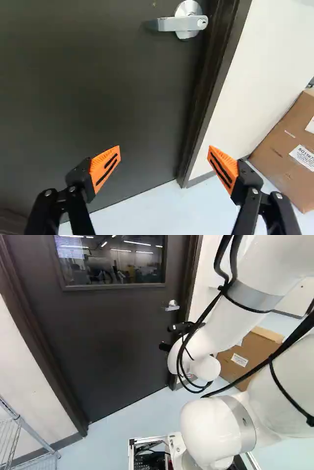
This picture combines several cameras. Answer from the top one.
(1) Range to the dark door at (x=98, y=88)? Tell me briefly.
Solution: The camera is 31.4cm from the dark door at (x=98, y=88).
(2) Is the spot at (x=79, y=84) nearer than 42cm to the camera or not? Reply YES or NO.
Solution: YES
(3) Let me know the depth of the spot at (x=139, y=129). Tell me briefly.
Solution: 45.8cm or so.
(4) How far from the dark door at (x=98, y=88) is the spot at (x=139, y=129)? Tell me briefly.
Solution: Best guess: 20.6cm.
